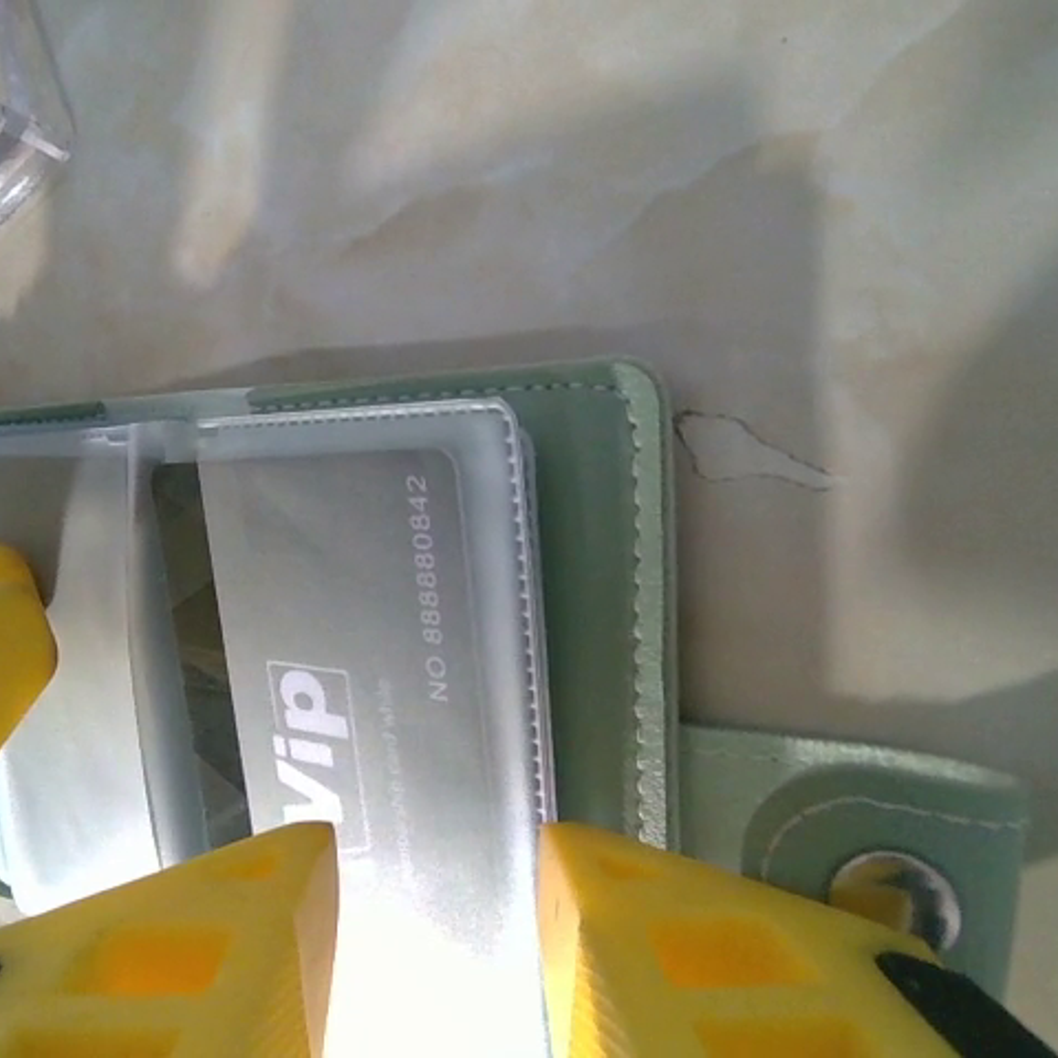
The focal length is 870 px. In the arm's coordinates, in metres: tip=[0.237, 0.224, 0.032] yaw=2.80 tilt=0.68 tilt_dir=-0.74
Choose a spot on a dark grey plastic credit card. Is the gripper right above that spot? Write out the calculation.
Dark grey plastic credit card: at (391, 640)
Spot straight below the gripper: (503, 816)
Error right in the picture ~ -0.016 m
Error up in the picture ~ 0.019 m
Picture right, in the arm's axes = (cos(yaw), sin(yaw)) = (cos(2.80), sin(2.80)) = (-0.942, 0.335)
Picture up, in the arm's axes = (-sin(yaw), cos(yaw)) = (-0.335, -0.942)
Move = error right * picture right + error up * picture up = -0.016 * (-0.942, 0.335) + 0.019 * (-0.335, -0.942) = (0.009, -0.023) m
Goal = tip + move = (0.237, 0.224) + (0.009, -0.023) = (0.246, 0.201) m
Length of the move = sqrt(0.009**2 + (-0.023)**2) = 0.025 m
Lined up (within 0.02 m)? 0.025 >= 0.02, so no
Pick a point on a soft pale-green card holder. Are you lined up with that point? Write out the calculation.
Soft pale-green card holder: at (600, 552)
Spot straight below the gripper: (503, 816)
Error right in the picture ~ 0.007 m
Error up in the picture ~ 0.031 m
Picture right, in the arm's axes = (cos(yaw), sin(yaw)) = (cos(2.80), sin(2.80)) = (-0.942, 0.335)
Picture up, in the arm's axes = (-sin(yaw), cos(yaw)) = (-0.335, -0.942)
Move = error right * picture right + error up * picture up = 0.007 * (-0.942, 0.335) + 0.031 * (-0.335, -0.942) = (-0.017, -0.027) m
Goal = tip + move = (0.237, 0.224) + (-0.017, -0.027) = (0.220, 0.197) m
Length of the move = sqrt((-0.017)**2 + (-0.027)**2) = 0.032 m
Lined up (within 0.02 m)? 0.032 >= 0.02, so no
